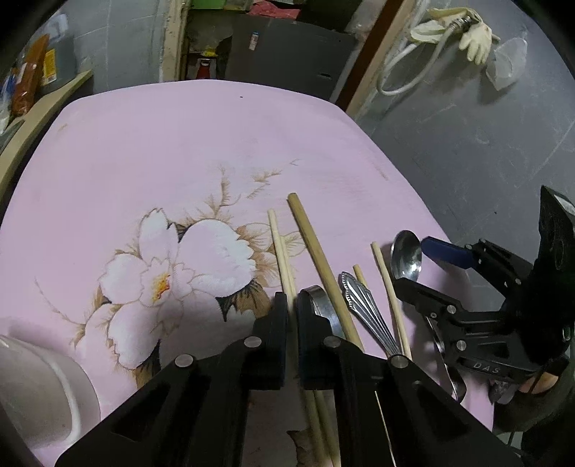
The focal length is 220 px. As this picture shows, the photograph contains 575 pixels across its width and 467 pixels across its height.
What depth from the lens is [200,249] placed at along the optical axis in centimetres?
12.6

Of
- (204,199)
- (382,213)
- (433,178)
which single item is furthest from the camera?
(433,178)

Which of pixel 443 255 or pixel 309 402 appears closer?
pixel 309 402

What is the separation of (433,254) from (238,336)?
18.2cm

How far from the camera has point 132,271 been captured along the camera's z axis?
105 millimetres

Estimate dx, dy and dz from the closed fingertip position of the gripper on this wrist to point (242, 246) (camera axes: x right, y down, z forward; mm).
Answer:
(-29, -32, 7)

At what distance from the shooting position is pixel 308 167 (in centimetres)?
19.7

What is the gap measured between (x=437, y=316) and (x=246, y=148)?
206 mm

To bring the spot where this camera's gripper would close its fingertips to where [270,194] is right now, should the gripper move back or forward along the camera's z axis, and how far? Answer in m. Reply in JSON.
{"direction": "forward", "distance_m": 0.036}

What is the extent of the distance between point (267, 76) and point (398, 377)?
115.2 centimetres

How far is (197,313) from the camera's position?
107mm

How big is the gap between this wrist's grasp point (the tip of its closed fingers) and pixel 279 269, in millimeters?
20

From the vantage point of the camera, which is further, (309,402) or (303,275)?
(303,275)

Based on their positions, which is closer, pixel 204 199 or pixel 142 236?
pixel 142 236

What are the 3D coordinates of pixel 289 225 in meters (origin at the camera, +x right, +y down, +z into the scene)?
(0.001, -0.012, 0.158)

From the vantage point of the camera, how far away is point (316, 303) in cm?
12.1

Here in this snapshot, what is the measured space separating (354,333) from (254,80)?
1109mm

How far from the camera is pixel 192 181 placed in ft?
0.490

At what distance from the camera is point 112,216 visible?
0.382ft

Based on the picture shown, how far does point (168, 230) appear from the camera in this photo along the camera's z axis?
125 mm

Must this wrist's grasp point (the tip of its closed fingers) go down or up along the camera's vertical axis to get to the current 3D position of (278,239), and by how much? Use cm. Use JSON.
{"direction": "up", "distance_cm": 3.7}

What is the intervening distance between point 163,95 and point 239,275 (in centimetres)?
24.8

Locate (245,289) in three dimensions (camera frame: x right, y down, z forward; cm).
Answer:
(-2.5, 2.7, 12.4)

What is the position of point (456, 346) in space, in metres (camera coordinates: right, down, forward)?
(0.099, 0.062, 0.092)

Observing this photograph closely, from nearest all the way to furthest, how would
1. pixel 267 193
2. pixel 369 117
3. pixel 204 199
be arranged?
pixel 204 199 < pixel 267 193 < pixel 369 117

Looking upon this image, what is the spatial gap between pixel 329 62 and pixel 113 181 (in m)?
1.180

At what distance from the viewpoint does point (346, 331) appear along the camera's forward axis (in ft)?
0.412
